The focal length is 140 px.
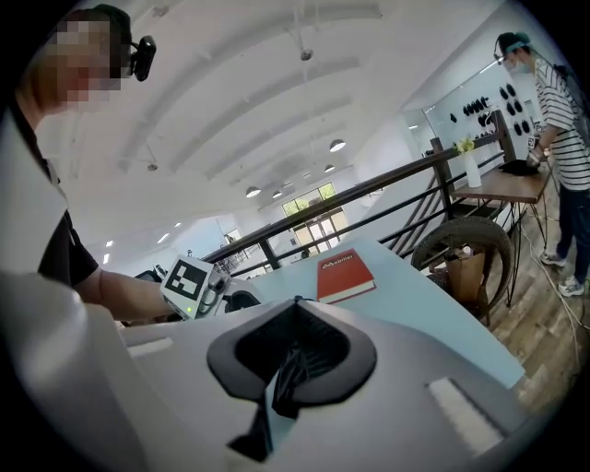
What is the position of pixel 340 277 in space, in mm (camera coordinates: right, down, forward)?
(140, 152, 424)

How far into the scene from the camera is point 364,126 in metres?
3.80

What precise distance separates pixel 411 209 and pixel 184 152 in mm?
5383

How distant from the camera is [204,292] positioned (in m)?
0.18

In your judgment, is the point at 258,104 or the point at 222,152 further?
the point at 222,152

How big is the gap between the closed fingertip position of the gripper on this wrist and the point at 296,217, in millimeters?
819

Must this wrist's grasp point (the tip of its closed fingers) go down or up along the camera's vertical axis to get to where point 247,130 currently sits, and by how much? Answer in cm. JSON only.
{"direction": "up", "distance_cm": 288.8}

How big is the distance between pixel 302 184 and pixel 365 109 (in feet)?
14.64

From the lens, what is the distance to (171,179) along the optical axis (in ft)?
10.49

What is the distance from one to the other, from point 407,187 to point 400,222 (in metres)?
0.63

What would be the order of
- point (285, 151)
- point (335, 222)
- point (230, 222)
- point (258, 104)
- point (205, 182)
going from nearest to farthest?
point (258, 104) → point (205, 182) → point (285, 151) → point (230, 222) → point (335, 222)

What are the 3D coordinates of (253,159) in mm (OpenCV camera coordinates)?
(-1619, -2689, 4707)

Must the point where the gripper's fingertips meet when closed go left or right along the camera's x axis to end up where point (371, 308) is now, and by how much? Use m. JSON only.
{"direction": "right", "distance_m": 0.193}

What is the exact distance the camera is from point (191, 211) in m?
3.87

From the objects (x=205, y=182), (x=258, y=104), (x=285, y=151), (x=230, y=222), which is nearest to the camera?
(x=258, y=104)

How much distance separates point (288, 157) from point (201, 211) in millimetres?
4088

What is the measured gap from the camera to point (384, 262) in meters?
0.44

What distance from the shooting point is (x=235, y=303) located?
0.23 m

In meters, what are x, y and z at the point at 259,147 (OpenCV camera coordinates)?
(-1.286, -2.855, 4.202)

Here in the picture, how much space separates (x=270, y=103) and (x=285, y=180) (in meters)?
4.24

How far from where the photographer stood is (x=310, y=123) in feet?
12.94

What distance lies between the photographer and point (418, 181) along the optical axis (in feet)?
6.36

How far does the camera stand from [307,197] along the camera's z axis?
24.351 feet

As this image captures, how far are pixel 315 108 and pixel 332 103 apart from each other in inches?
22.06

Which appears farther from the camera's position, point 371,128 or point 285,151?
point 285,151

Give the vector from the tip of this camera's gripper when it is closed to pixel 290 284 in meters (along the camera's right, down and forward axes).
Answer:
(-0.023, 0.193, 0.507)

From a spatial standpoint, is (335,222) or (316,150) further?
(335,222)
